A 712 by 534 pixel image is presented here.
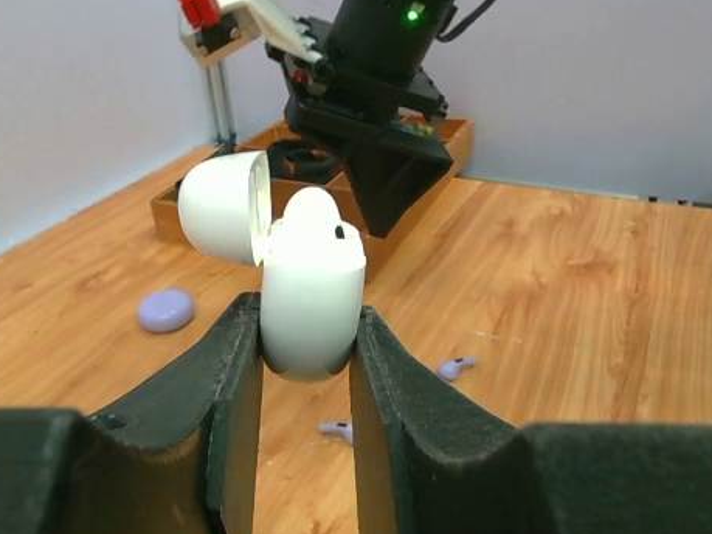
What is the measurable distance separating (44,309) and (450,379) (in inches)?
15.07

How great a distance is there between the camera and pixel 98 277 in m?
0.605

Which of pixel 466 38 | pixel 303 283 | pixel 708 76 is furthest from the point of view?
pixel 466 38

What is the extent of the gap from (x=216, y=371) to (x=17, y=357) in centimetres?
48.7

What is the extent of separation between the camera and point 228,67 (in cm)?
95.3

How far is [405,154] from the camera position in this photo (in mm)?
353

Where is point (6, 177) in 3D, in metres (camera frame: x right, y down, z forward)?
(-0.414, -0.105, 0.682)

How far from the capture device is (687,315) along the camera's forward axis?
0.502m

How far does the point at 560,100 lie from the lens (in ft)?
2.496

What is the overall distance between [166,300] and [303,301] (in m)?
0.445

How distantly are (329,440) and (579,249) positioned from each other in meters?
0.331

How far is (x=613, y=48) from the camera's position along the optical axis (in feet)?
2.324

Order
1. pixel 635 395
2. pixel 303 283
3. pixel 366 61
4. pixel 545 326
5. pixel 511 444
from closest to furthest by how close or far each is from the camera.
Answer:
pixel 511 444
pixel 303 283
pixel 366 61
pixel 635 395
pixel 545 326

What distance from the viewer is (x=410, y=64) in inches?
13.09

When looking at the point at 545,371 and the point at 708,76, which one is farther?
the point at 708,76

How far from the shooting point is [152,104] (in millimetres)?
867

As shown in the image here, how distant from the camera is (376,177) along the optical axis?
0.362m

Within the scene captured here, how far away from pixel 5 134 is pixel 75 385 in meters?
0.372

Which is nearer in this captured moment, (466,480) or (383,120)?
(466,480)

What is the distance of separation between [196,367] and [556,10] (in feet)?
2.432

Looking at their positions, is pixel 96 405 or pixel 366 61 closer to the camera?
pixel 366 61

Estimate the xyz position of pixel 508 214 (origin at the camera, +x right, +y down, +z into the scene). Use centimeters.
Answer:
(16.4, -5.7, 66.9)

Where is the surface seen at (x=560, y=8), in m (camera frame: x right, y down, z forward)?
(0.239, -0.303, 0.711)
